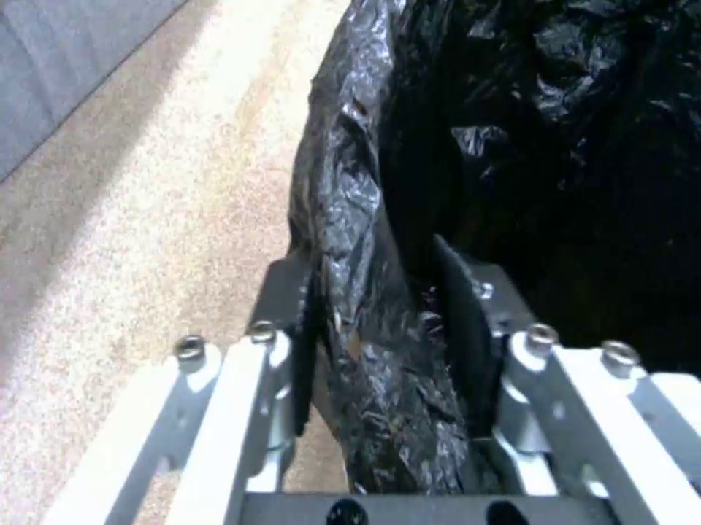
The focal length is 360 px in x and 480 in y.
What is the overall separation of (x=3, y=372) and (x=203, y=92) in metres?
0.336

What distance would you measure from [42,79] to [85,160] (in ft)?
0.254

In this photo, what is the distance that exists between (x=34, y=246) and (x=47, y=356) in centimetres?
10.8

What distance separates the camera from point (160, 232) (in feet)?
1.354

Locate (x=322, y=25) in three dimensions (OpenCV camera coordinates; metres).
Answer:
(-0.051, -0.297, 0.599)

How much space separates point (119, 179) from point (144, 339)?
17.3 cm

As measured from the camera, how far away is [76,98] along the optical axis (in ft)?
1.521

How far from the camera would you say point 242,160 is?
18.38 inches

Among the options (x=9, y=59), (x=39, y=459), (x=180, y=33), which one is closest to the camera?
(x=39, y=459)

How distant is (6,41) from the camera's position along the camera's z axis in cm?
37.2

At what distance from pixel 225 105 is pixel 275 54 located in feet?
0.365

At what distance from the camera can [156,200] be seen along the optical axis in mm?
430

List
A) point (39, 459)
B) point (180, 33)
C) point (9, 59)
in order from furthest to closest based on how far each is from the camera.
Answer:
point (180, 33)
point (9, 59)
point (39, 459)

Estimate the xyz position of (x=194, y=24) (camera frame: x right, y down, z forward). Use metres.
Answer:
(-0.255, -0.285, 0.571)

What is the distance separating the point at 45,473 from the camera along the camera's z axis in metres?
0.307

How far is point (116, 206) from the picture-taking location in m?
0.421

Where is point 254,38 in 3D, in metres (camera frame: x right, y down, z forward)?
(-0.158, -0.268, 0.571)

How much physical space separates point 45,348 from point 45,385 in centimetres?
2.9

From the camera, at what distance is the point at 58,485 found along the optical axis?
305mm

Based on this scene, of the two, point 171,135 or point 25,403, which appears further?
point 171,135

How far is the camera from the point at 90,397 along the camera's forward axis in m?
0.334

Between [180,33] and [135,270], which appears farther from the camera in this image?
[180,33]

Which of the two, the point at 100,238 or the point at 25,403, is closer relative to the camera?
the point at 25,403
